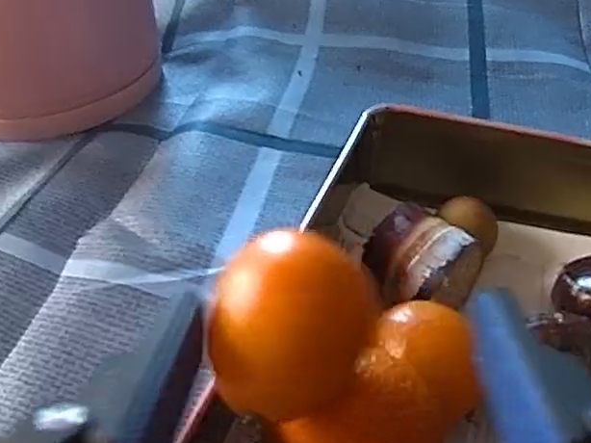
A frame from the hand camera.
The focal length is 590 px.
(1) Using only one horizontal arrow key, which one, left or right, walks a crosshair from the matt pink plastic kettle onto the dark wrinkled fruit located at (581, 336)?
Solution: right
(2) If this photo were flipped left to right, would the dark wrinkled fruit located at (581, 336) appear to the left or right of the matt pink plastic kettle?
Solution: left
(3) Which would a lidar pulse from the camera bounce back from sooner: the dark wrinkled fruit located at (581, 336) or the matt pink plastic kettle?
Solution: the dark wrinkled fruit
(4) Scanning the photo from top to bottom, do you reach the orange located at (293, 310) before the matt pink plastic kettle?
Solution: no
